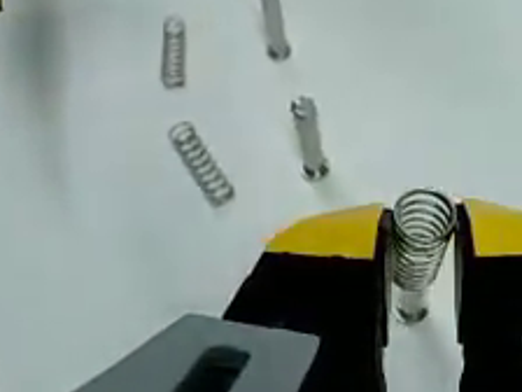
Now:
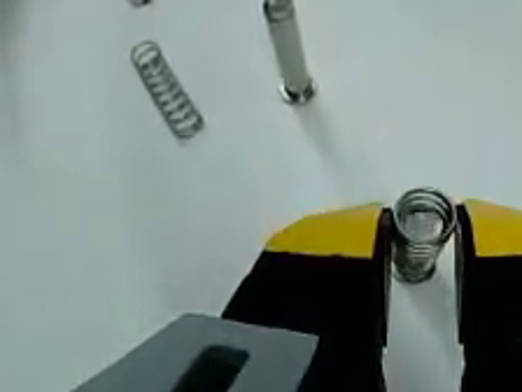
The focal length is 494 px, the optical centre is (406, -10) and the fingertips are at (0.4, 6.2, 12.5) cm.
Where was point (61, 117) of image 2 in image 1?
[105, 184]
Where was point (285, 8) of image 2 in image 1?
[308, 107]
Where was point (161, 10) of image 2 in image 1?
[192, 92]
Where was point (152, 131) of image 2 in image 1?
[188, 200]
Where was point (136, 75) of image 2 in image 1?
[173, 151]
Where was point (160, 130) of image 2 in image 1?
[196, 198]
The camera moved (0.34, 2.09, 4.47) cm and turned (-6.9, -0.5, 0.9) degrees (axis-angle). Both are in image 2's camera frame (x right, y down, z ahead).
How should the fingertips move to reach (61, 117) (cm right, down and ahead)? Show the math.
In image 1: (105, 184)
Lens distortion: too large to triangulate
Estimated depth ≈ 19.0 cm
Right of the camera ≈ -16.7 cm
Down from the camera ≈ 6.2 cm
Offset = (right, down, depth) − fingertips = (-16.7, 6.2, 19.0) − (0.4, 6.2, 12.5) = (-17.1, 0.0, 6.5) cm
Is that point where the fingertips would close? no
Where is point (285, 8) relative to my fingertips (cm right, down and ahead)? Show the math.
In image 1: (308, 107)
Lens distortion: too large to triangulate
Estimated depth ≈ 17.2 cm
Right of the camera = (x − centre x) × depth / focal length = (285 − 406) × 17.2 / 494 = -4.2 cm
Down from the camera = (y − centre y) × depth / focal length = (8 − (-10)) × 17.2 / 494 = 0.6 cm
Offset = (right, down, depth) − fingertips = (-4.2, 0.6, 17.2) − (0.4, 6.2, 12.5) = (-4.6, -5.6, 4.7) cm
Is that point where the fingertips would close? no
